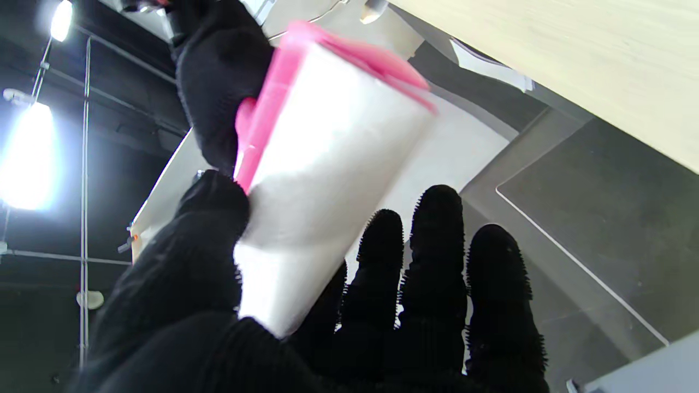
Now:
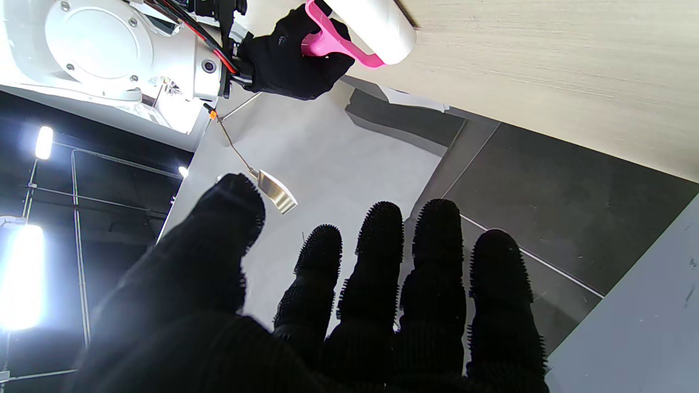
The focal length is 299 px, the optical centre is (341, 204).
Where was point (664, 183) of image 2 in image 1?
out of view
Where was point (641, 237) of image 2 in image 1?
out of view
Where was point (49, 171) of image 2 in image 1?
[62, 54]
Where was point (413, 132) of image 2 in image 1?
[481, 106]
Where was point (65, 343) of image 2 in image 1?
[62, 231]
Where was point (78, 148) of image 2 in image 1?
[96, 36]
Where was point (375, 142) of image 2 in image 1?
[435, 107]
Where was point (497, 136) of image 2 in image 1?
[581, 134]
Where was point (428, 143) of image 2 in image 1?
[497, 122]
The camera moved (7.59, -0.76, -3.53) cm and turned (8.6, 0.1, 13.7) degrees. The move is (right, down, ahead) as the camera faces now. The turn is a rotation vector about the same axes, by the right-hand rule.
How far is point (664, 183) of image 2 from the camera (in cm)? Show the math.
Same point in image 1: out of view, so can't triangulate
Depth ≈ 36.1 cm
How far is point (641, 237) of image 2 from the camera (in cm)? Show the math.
Same point in image 1: out of view, so can't triangulate
Depth ≈ 36.2 cm
